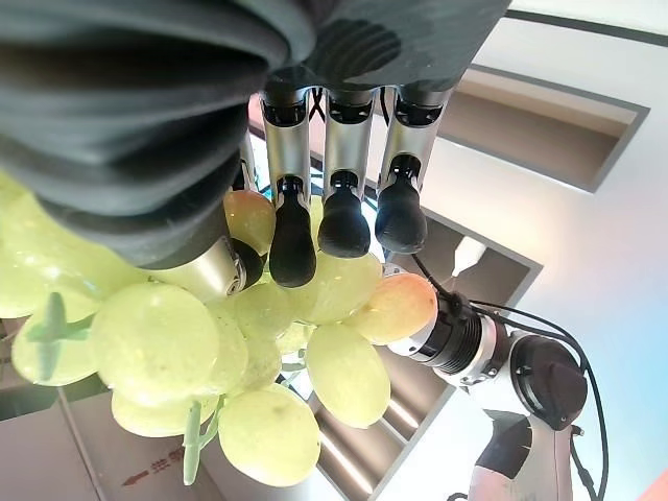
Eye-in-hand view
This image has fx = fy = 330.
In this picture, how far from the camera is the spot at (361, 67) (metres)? 0.077 metres.
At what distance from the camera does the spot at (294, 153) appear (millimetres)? I'd say 131 millimetres.
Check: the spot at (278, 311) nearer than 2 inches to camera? no
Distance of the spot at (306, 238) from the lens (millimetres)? Approximately 125 millimetres.
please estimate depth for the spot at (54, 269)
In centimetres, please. The depth is 9.8 centimetres.
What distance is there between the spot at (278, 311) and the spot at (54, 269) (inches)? Around 2.8 inches, point to point.
